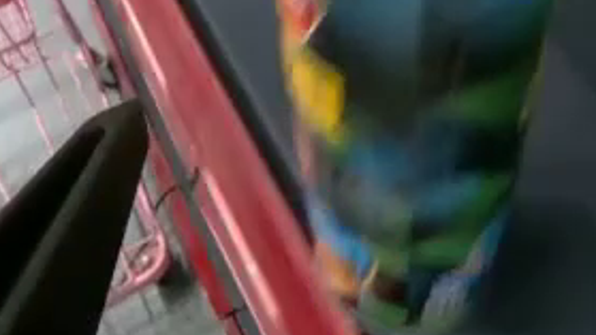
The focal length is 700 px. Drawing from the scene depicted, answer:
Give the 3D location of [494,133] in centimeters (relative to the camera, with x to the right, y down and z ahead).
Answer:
(4.4, -0.7, 15.2)

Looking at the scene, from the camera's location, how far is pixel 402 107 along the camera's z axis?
14.2 cm

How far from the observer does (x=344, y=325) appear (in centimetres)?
24.4

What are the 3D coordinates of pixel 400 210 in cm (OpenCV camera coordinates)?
(2.5, 1.0, 16.8)

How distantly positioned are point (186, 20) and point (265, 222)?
126 millimetres

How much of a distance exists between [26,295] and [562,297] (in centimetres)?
20.7

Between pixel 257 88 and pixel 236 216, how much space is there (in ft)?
0.185

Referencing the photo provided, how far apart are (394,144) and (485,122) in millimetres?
20

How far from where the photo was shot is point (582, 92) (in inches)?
11.59

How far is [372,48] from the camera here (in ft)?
0.434

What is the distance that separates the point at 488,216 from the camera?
0.582 ft

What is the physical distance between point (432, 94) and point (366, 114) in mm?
16

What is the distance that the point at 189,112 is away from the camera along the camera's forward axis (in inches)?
12.67

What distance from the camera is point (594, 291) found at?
0.245m

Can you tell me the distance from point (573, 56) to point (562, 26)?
0.063 ft

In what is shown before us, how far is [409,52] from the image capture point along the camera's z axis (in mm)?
130

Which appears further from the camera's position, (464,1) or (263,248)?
(263,248)

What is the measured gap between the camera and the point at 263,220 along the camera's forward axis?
0.273m

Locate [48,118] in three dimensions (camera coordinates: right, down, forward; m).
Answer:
(-0.494, -0.099, 1.454)
